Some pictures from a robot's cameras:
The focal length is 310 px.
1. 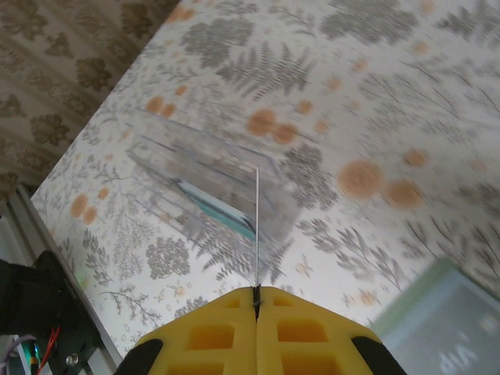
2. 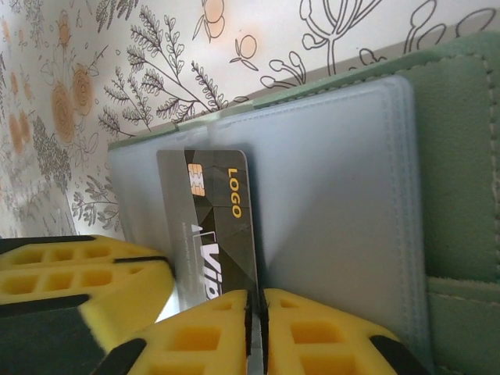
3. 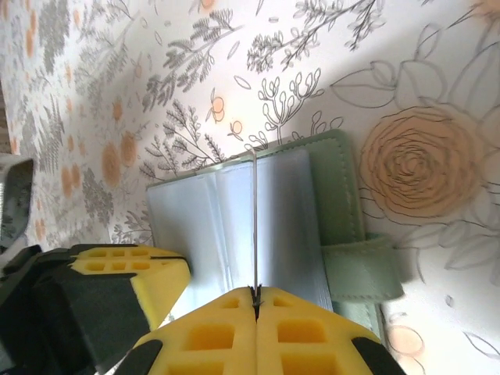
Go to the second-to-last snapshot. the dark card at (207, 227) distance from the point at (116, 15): 110 mm
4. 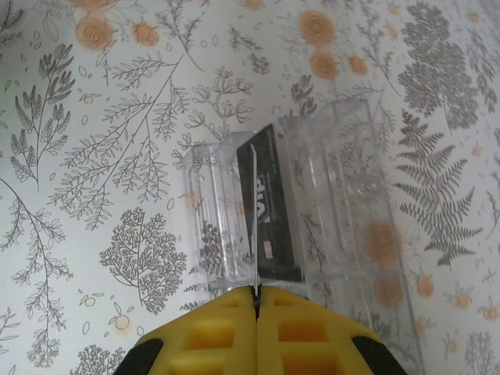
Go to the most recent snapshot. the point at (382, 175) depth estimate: 288 mm
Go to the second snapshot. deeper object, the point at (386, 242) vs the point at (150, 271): the point at (150, 271)
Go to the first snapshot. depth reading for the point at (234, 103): 421 mm
